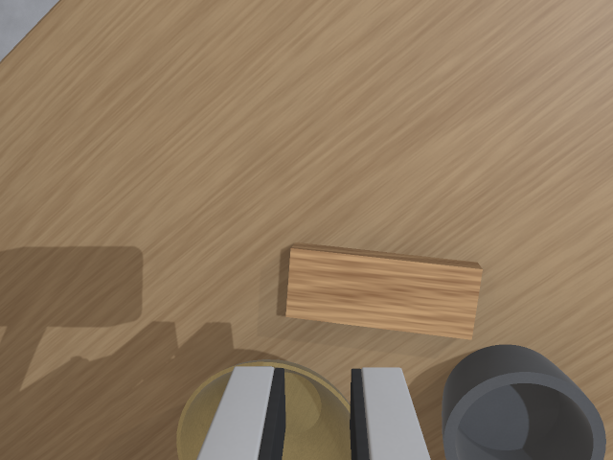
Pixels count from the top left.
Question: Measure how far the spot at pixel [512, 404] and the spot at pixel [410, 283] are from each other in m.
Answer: Approx. 0.078 metres.

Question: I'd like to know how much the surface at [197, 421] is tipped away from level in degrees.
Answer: Approx. 64 deg.

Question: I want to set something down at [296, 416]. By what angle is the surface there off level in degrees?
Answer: Approx. 0 deg.

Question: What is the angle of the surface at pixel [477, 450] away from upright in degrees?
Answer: Approx. 8 deg.

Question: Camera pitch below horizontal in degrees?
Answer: Approx. 75 deg.

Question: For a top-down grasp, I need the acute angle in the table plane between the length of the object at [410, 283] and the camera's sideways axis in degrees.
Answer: Approx. 4 deg.

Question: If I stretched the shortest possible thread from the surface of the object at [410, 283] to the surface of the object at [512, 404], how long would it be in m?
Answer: Approx. 0.010 metres.

